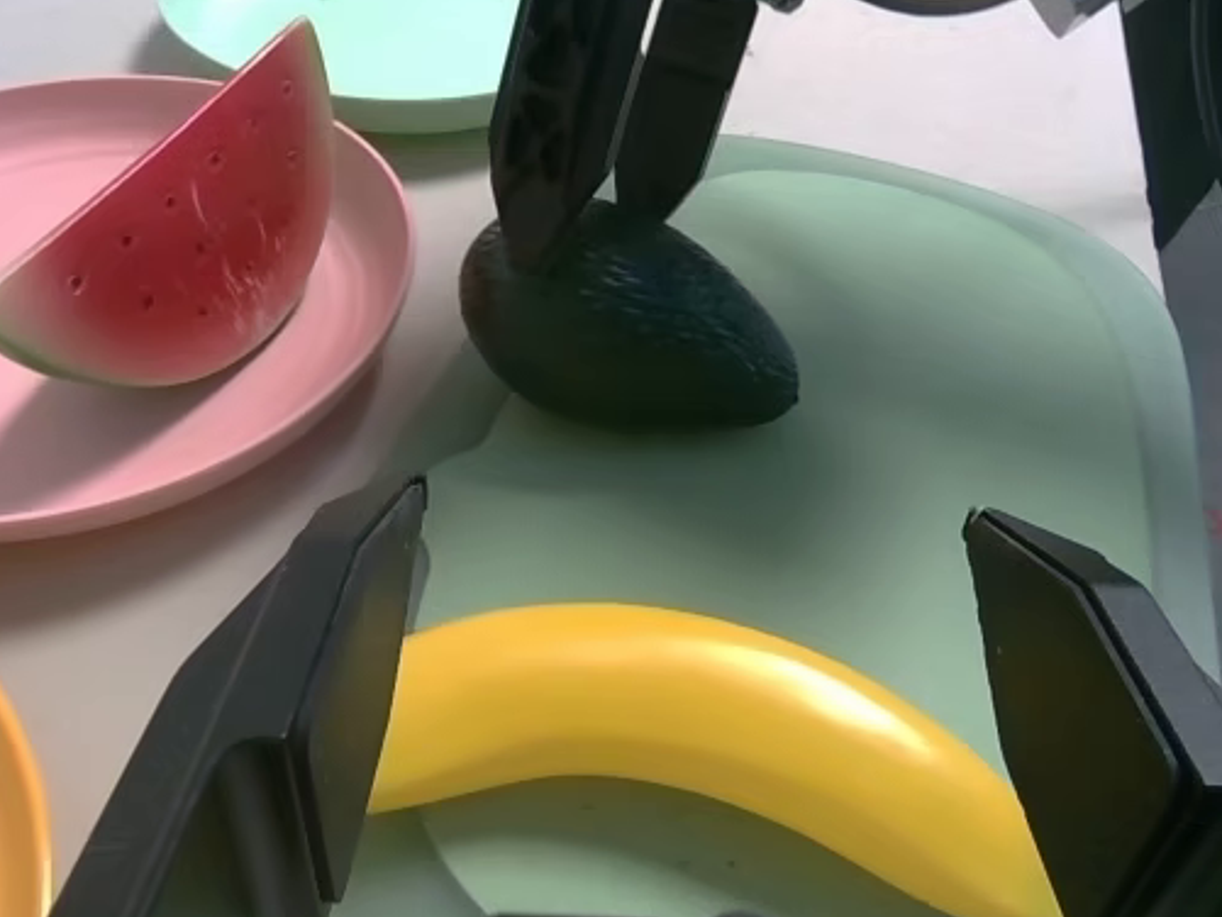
Prompt: the depth at the dark green toy avocado? [cm]
Response: 23.1

Prompt: For my lab report, what is the width of the dark green toy avocado? [cm]
Response: 5.4

Prompt: Which one is closer to the lens, the banana or the watermelon wedge, in this image?
Response: banana

Prompt: How long is the dark green toy avocado please? [cm]
Response: 7.7

